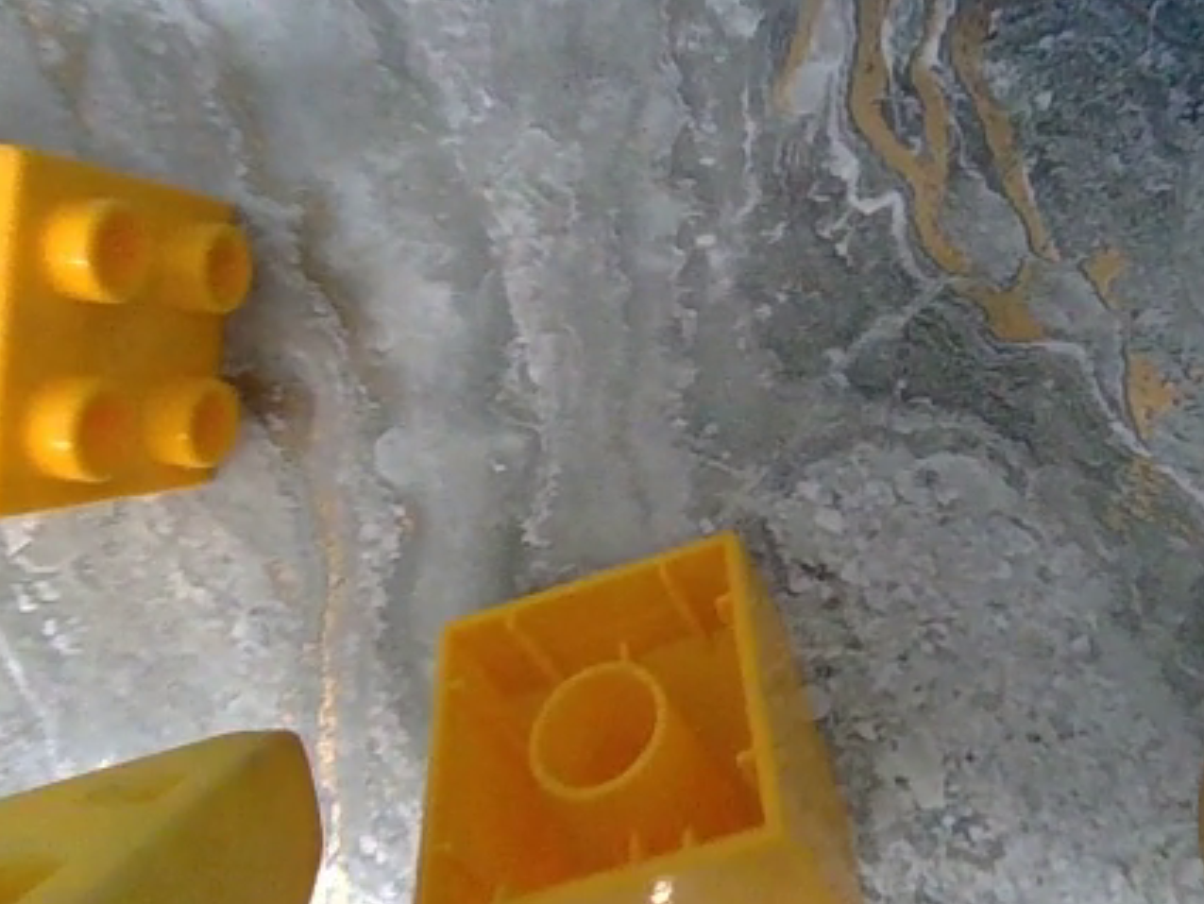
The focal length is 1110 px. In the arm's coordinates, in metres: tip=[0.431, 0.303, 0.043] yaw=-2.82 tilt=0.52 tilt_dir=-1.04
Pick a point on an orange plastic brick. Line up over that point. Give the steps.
Orange plastic brick: at (635, 857)
Spot straight below the gripper: (761, 780)
Offset right in the picture ≈ -0.010 m
Offset up in the picture ≈ -0.006 m
Picture right, in the arm's axes = (cos(yaw), sin(yaw)) = (cos(-2.82), sin(-2.82)) = (-0.949, -0.316)
Picture up, in the arm's axes = (-sin(yaw), cos(yaw)) = (0.316, -0.949)
Move = offset right × picture right + offset up × picture up = -0.010 × (-0.949, -0.316) + (-0.006) × (0.316, -0.949) = (0.008, 0.009) m
Goal = tip + move = (0.431, 0.303) + (0.008, 0.009) = (0.439, 0.312) m
Length of the move = √(0.008² + 0.009²) = 0.012 m
Already lined up (within 0.02 m)? 0.012 < 0.02, so yes
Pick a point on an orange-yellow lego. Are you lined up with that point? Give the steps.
Orange-yellow lego: at (38, 301)
Spot straight below the gripper: (761, 780)
Offset right in the picture ≈ -0.061 m
Offset up in the picture ≈ 0.042 m
Picture right, in the arm's axes = (cos(yaw), sin(yaw)) = (cos(-2.82), sin(-2.82)) = (-0.949, -0.316)
Picture up, in the arm's axes = (-sin(yaw), cos(yaw)) = (0.316, -0.949)
Move = offset right × picture right + offset up × picture up = -0.061 × (-0.949, -0.316) + 0.042 × (0.316, -0.949) = (0.071, -0.021) m
Goal = tip + move = (0.431, 0.303) + (0.071, -0.021) = (0.502, 0.282) m
Length of the move = √(0.071² + (-0.021)²) = 0.074 m
Lined up (within 0.02 m)? 0.074 ≥ 0.02, so no
